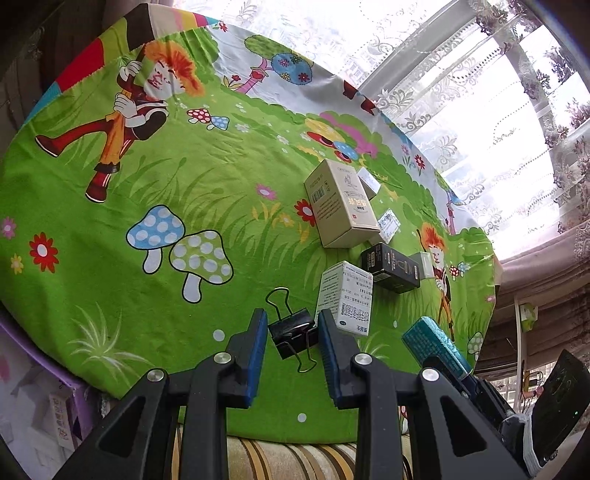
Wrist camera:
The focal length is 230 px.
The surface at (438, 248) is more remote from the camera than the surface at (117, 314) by 30.8 cm.
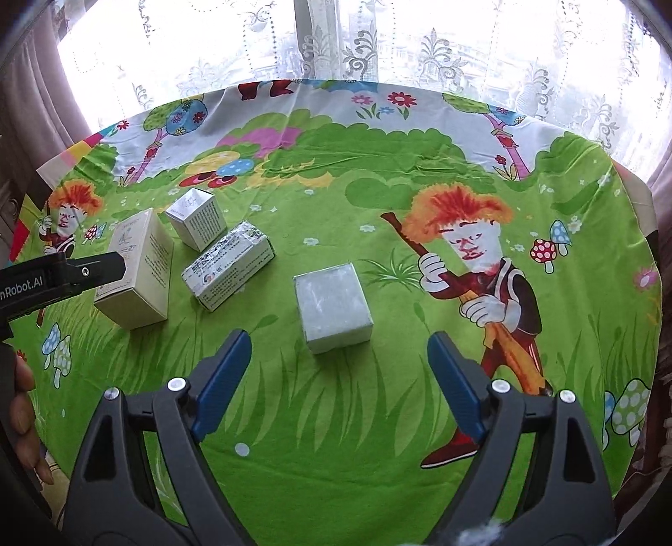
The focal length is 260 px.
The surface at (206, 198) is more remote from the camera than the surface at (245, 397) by 5.9 cm.
